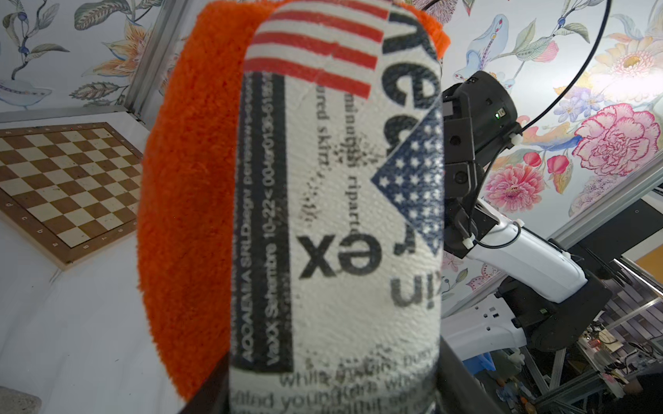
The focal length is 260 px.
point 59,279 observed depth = 36.0 cm
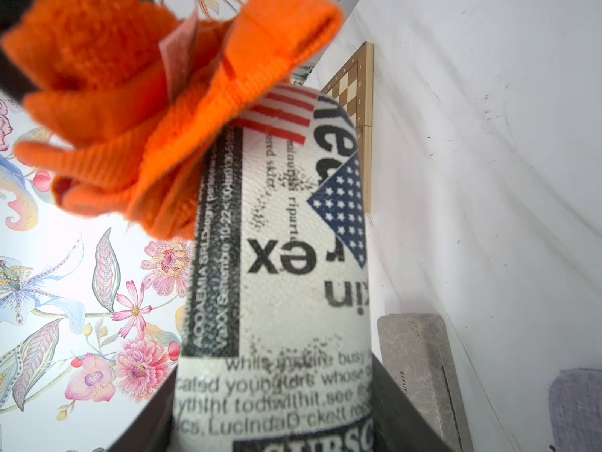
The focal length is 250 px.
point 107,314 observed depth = 50.1 cm
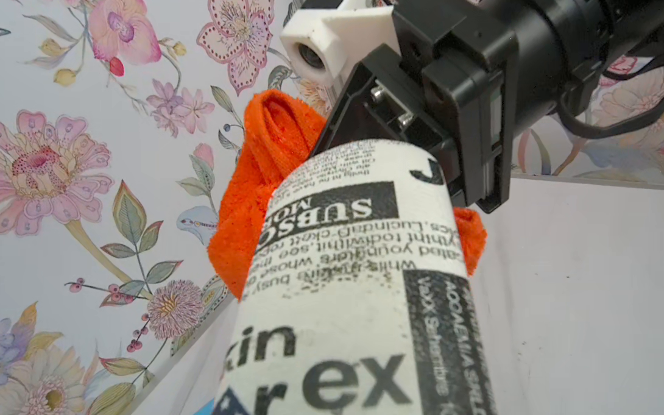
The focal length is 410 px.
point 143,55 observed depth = 58.4 cm
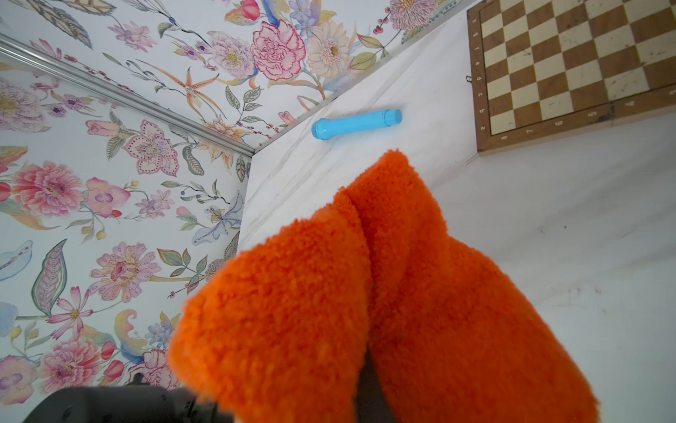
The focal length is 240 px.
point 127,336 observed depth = 65.5 cm
